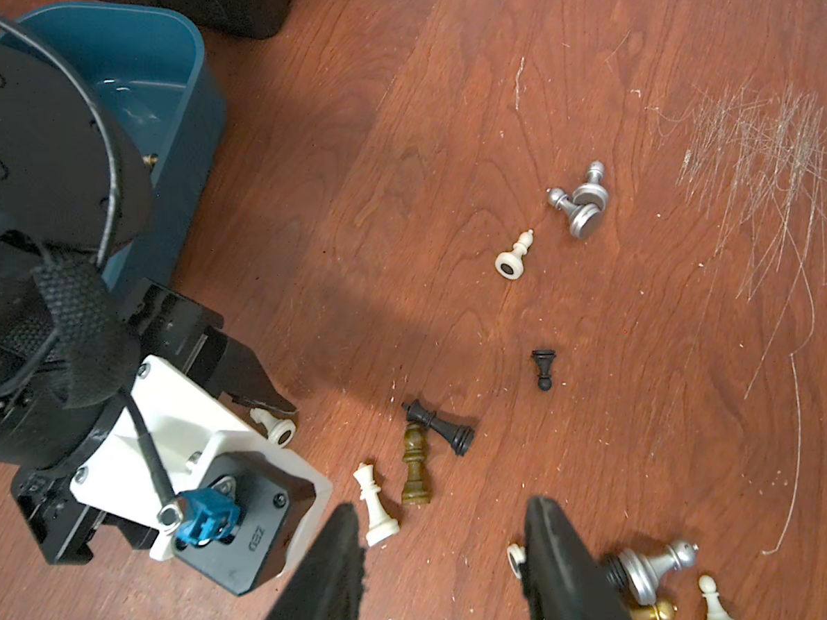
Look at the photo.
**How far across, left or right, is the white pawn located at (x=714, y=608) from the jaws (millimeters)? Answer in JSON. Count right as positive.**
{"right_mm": 140}

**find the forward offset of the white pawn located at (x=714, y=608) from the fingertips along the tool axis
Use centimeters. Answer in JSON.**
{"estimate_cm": 8.5}

